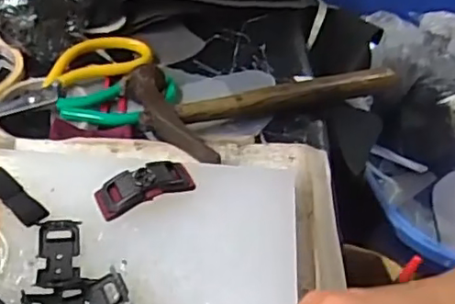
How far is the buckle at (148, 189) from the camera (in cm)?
39.7
